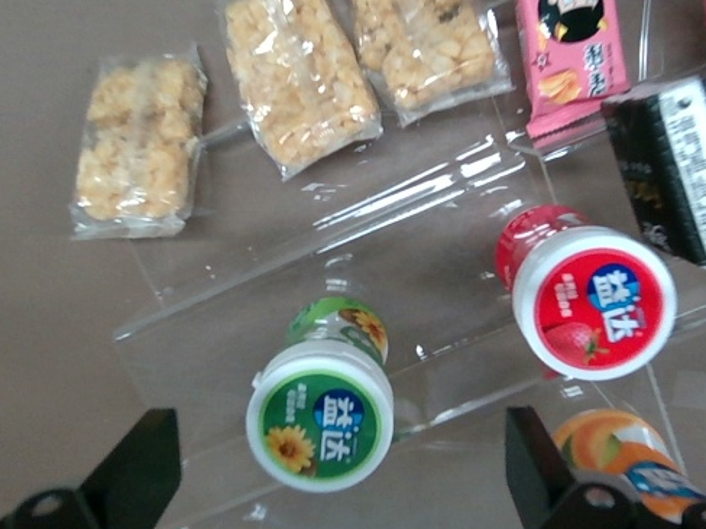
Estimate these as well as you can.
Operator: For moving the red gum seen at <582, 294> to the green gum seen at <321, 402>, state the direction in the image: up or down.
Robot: Down
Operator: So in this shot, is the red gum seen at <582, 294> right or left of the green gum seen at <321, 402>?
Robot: Right
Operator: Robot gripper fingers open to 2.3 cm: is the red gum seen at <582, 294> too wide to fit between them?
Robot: Yes
